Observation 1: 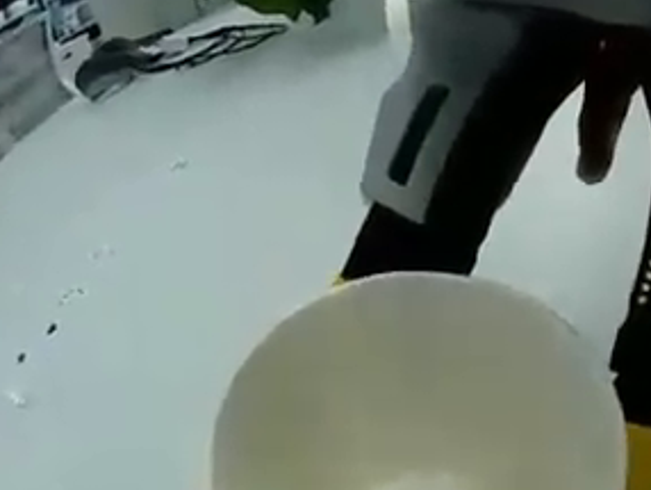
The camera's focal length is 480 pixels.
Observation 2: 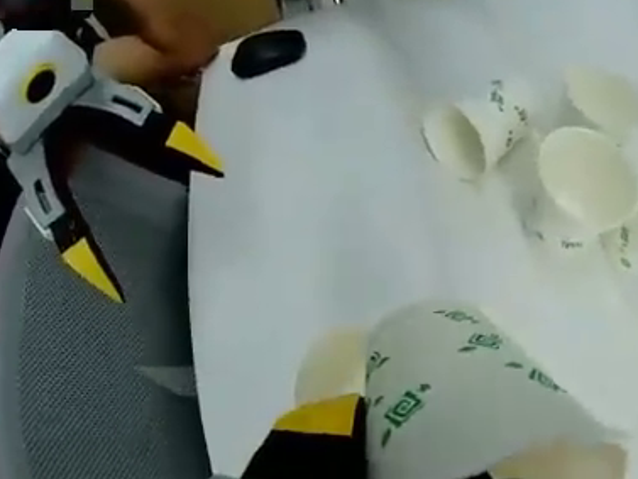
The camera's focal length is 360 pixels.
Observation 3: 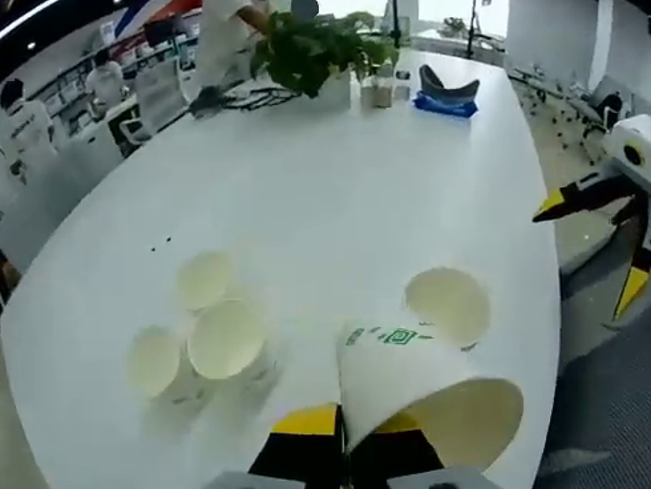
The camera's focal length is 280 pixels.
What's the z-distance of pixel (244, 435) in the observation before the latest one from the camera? Pixel (244, 435) in the observation before the latest one sits 25.5 cm from the camera.
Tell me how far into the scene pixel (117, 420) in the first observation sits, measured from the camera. Seen from the camera, pixel (117, 420) in the first observation lies at a depth of 23.5 cm.
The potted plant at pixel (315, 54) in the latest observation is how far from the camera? The camera is separated from the potted plant at pixel (315, 54) in the latest observation by 55.0 cm.
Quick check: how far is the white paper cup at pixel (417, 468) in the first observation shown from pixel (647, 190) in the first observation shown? distance from the white paper cup at pixel (417, 468) in the first observation shown to pixel (647, 190) in the first observation shown is roughly 29.7 cm
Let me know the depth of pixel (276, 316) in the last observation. The scene depth at pixel (276, 316) in the last observation is 31.0 cm.
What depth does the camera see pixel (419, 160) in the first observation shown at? From the look of it, pixel (419, 160) in the first observation shown is 11.8 cm from the camera.
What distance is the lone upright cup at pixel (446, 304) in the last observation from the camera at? The camera's distance to the lone upright cup at pixel (446, 304) in the last observation comes out to 19.5 cm.
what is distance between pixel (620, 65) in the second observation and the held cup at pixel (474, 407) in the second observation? The actual distance between pixel (620, 65) in the second observation and the held cup at pixel (474, 407) in the second observation is close to 45.4 cm.
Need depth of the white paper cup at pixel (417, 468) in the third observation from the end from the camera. The white paper cup at pixel (417, 468) in the third observation from the end is at a depth of 9.7 cm.
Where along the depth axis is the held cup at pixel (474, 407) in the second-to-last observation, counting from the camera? The camera sees the held cup at pixel (474, 407) in the second-to-last observation at a depth of 6.2 cm.
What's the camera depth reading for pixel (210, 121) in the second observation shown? Relative to the camera, pixel (210, 121) in the second observation shown sits at a depth of 40.2 cm.
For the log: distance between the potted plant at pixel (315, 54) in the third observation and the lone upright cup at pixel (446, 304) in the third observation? The Euclidean distance from the potted plant at pixel (315, 54) in the third observation to the lone upright cup at pixel (446, 304) in the third observation measures 61.7 cm.
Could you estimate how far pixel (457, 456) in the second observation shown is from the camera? Along the camera's viewing axis, pixel (457, 456) in the second observation shown is 5.0 cm out.
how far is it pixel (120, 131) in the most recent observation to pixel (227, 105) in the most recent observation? The straight-line distance between pixel (120, 131) in the most recent observation and pixel (227, 105) in the most recent observation is 198.3 cm.
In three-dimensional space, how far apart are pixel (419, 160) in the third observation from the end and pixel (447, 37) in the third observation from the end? The distance from pixel (419, 160) in the third observation from the end to pixel (447, 37) in the third observation from the end is 3.3 cm.
